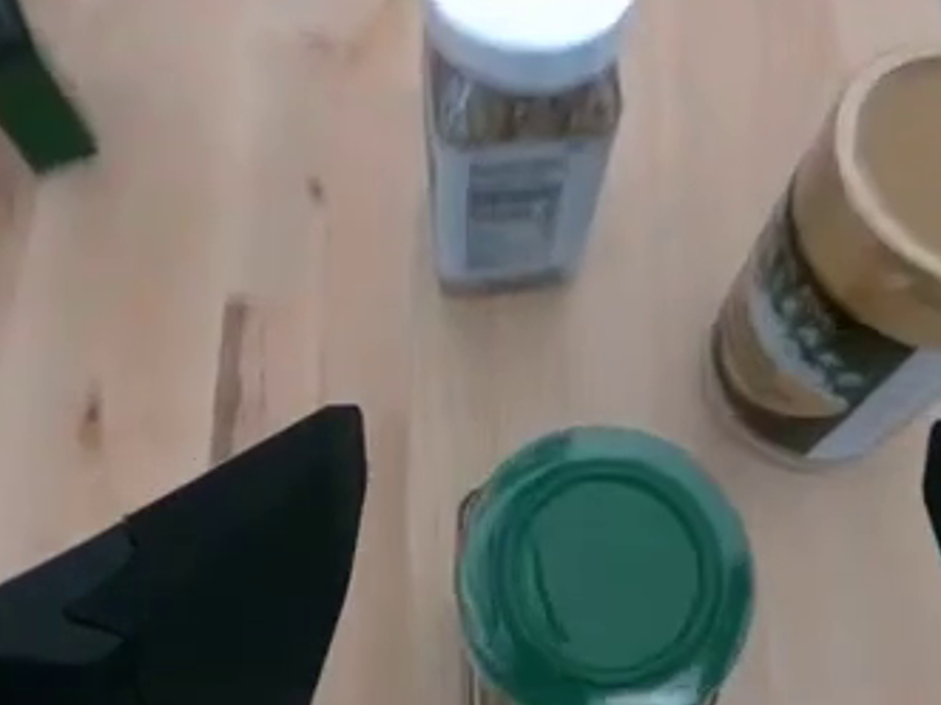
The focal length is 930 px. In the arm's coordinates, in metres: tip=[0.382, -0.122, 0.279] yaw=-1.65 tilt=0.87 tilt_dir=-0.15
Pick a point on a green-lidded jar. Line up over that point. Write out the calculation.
Green-lidded jar: pixel (601, 575)
Going straight down, the gripper lands at: (612, 527)
Gap right in the image ~ -0.002 m
Gap up in the image ~ -0.006 m
Image right, in the arm's axes = (cos(yaw), sin(yaw)) = (cos(-1.65), sin(-1.65)) = (-0.079, -0.997)
Image up, in the arm's axes = (-sin(yaw), cos(yaw)) = (0.997, -0.079)
Move = gap right * image right + gap up * image up = -0.002 * (-0.079, -0.997) + (-0.006) * (0.997, -0.079) = (-0.006, 0.002) m
Goal = tip + move = (0.382, -0.122) + (-0.006, 0.002) = (0.376, -0.120) m
Length of the move = sqrt((-0.006)**2 + 0.002**2) = 0.006 m
Lined up before the move (within 0.02 m)? 0.006 < 0.02, so yes
